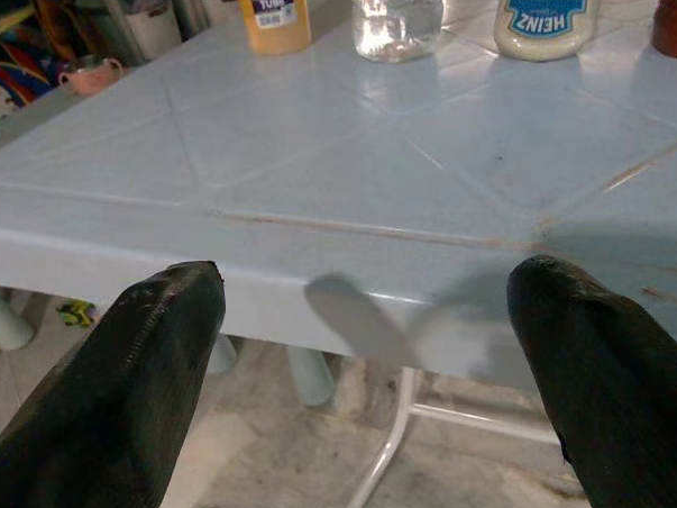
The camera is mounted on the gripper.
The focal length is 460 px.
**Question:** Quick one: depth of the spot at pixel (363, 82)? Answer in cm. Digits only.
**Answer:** 31.4

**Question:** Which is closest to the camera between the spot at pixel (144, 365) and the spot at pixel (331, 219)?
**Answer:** spot at pixel (144, 365)

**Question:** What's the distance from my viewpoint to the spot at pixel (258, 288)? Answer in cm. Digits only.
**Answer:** 17.0

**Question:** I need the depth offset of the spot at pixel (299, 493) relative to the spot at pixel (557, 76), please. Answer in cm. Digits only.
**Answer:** 55.1

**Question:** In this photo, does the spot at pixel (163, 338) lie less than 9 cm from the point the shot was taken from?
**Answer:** yes

